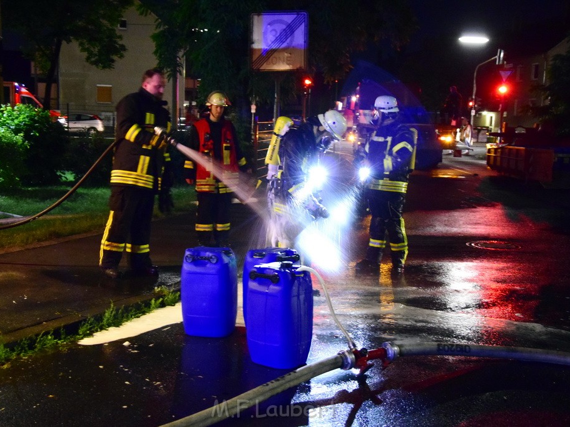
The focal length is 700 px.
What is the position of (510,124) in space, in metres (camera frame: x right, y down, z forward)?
(20.07, -7.90, 62.88)

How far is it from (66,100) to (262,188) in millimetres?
37003

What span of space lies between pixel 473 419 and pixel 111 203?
443 cm

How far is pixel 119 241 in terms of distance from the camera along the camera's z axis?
290 inches

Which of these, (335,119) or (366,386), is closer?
(366,386)

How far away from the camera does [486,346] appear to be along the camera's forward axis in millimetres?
5062

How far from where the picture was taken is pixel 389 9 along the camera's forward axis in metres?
22.5

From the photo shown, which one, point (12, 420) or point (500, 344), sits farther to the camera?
point (500, 344)

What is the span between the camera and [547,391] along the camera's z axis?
4829mm

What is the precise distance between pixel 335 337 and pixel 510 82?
3287cm

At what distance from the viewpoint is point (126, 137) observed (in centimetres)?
722

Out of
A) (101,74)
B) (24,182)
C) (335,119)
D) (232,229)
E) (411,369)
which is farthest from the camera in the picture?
(101,74)

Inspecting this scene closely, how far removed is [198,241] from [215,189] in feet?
2.95

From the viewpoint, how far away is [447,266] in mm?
9159

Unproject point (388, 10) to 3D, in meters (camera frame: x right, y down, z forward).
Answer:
(3.29, -6.49, 22.52)

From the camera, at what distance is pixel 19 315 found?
5911 millimetres

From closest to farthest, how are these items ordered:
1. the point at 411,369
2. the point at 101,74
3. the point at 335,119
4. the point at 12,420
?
the point at 12,420 < the point at 411,369 < the point at 335,119 < the point at 101,74

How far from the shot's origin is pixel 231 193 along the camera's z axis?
869 cm

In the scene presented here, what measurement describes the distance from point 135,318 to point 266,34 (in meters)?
8.87

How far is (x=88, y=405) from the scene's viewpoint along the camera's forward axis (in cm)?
443

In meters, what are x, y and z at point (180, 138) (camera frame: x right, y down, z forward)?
(-2.57, -1.84, 17.24)

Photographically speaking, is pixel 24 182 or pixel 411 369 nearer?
pixel 411 369

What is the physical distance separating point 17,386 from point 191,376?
3.84ft
